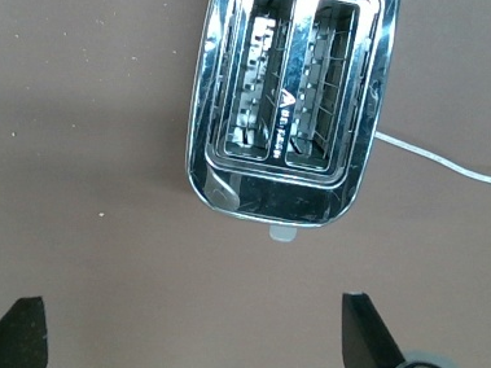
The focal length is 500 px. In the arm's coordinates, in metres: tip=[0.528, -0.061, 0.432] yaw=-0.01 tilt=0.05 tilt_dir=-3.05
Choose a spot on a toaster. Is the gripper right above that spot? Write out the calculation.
Toaster: at (292, 87)
Spot straight below the gripper: (225, 156)
Error right in the image ~ 0.055 m
Error up in the image ~ 0.057 m
Image right, in the arm's axes = (cos(yaw), sin(yaw)) = (cos(-0.01), sin(-0.01)) = (1.000, -0.010)
Image up, in the arm's axes = (-sin(yaw), cos(yaw)) = (0.010, 1.000)
Move = error right * image right + error up * image up = 0.055 * (1.000, -0.010) + 0.057 * (0.010, 1.000) = (0.056, 0.056) m
Goal = tip + move = (0.528, -0.061) + (0.056, 0.056) = (0.584, -0.005) m
Distance to move = sqrt(0.056**2 + 0.056**2) = 0.079 m
Lined up (within 0.02 m)? 0.079 >= 0.02, so no
